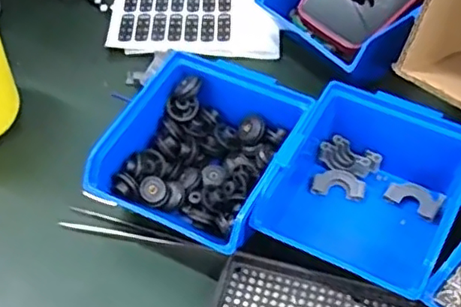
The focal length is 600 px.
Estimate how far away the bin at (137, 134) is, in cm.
43.3
